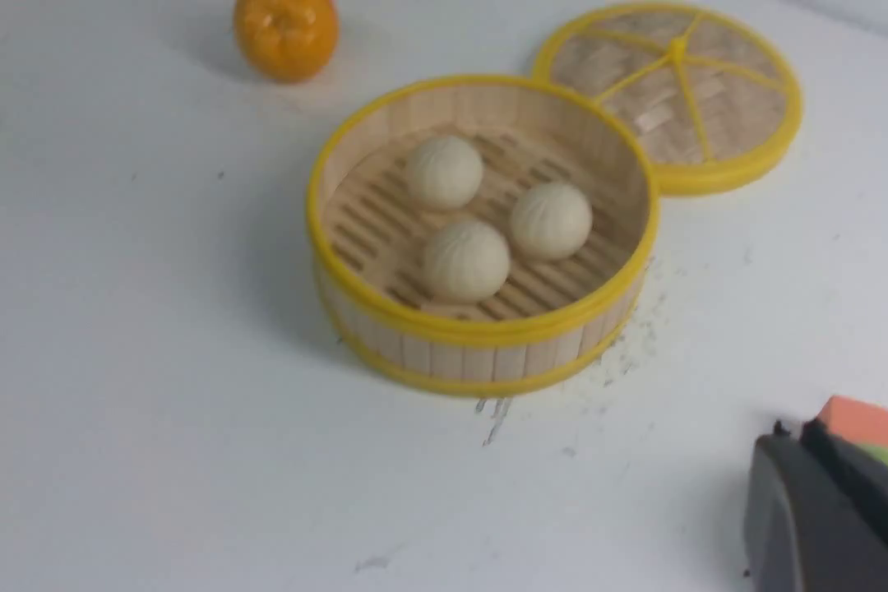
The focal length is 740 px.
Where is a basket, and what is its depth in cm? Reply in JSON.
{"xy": [503, 346], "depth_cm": 40.9}
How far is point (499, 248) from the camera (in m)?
0.431
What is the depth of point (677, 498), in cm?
41.4
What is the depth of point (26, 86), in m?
0.684
